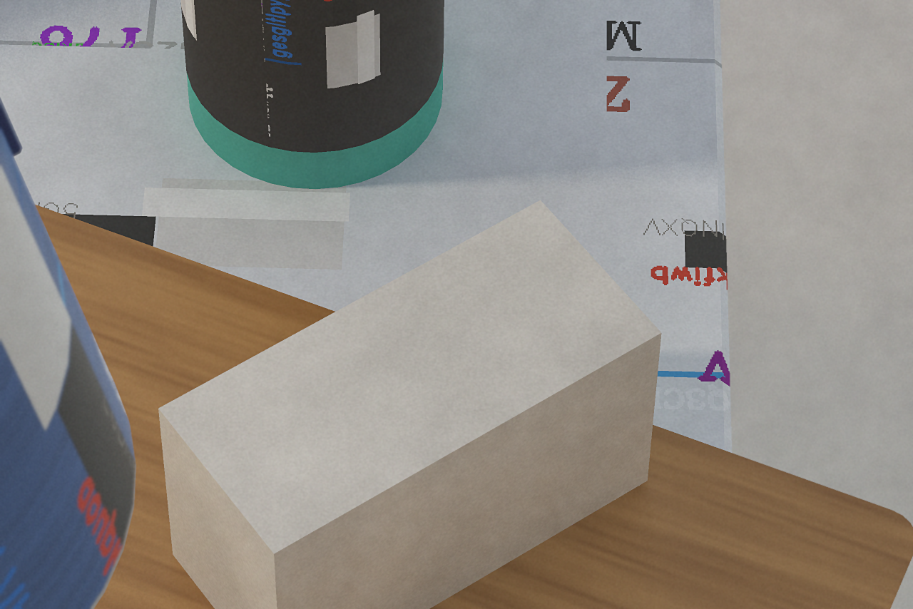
Prompt: Does the camera see pixel column 54, row 469 at a greater distance than pixel column 255, row 597? Write 1 for yes and 0 for no.
Response: 0

Prompt: How far is pixel column 504, row 257 from me, looking through this camera?
Response: about 82.4 cm

Prompt: ok so pixel column 108, row 602 and pixel column 838, row 2, which one is further away from the camera in this shot
Response: pixel column 838, row 2

Prompt: What's the depth of the block near column 416, row 431 in this frame?
Response: about 79.3 cm

